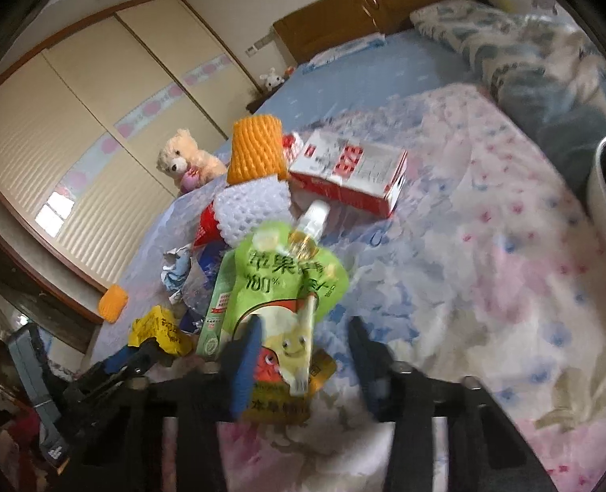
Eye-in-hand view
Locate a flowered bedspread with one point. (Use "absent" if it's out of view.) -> (497, 264)
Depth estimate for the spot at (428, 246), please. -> 14.2 cm
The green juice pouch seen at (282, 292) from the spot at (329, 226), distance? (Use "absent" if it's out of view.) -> 9.1 cm
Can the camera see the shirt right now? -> nope
